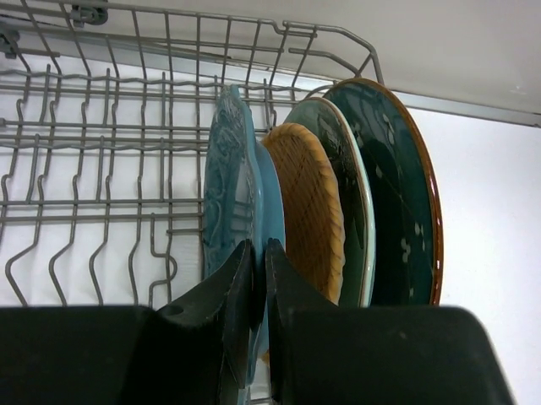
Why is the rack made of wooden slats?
It isn't wooden; the rack is made of metal wire.
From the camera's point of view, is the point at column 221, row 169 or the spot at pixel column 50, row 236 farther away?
That's the spot at pixel column 50, row 236.
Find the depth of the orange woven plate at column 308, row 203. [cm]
I'd estimate 20.5 cm.
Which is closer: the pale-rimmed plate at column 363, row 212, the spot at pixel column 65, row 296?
It's the pale-rimmed plate at column 363, row 212.
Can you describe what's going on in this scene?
A dark gripper is reaching toward a blue plate standing upright in a wire rack. Next to it are a tan plate with a ridged edge and a couple of dark green plates, all leaning together. The rest of the rack to the left is empty, with a white surface behind it.
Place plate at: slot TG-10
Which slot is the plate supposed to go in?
The plate should go in slot TG-10.
